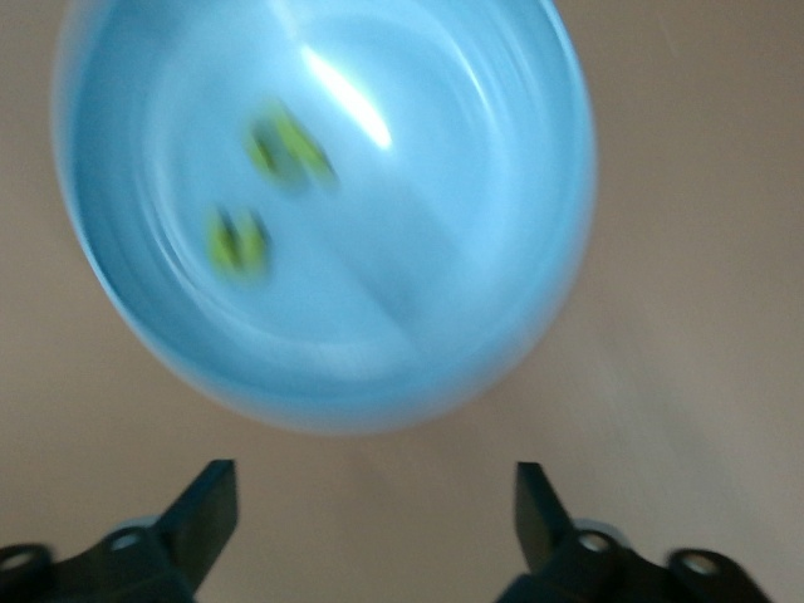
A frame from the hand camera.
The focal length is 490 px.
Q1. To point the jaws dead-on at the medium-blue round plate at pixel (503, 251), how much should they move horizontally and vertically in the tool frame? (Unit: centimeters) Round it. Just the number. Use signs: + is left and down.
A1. [-5, -8]

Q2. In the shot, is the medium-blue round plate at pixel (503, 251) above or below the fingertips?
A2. above

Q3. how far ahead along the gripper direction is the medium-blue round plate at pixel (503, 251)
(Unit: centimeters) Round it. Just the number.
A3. 4

